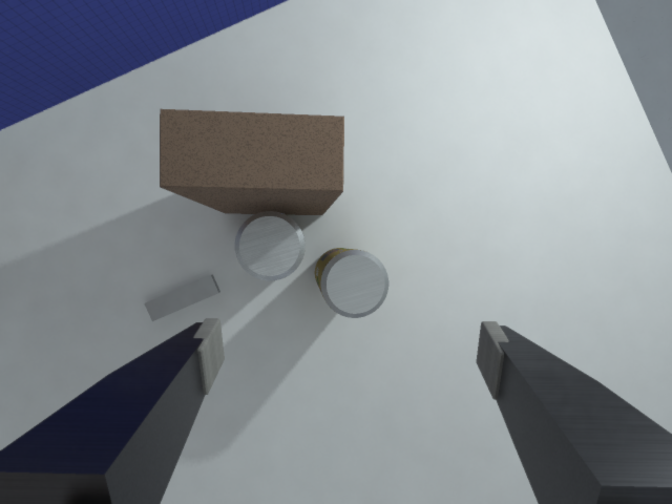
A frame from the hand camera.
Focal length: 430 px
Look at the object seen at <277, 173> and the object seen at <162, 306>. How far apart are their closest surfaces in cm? 6.5
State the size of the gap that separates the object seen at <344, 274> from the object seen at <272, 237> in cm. 1.8
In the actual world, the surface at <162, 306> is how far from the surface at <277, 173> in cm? 26.2
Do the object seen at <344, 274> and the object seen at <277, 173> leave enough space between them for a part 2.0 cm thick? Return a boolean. True
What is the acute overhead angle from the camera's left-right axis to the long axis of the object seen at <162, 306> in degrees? 23
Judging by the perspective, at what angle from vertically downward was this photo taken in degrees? 5
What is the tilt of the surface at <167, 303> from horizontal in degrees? 0
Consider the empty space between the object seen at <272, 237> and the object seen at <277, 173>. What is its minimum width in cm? 0.6
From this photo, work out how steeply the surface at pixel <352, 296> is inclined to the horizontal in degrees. 0
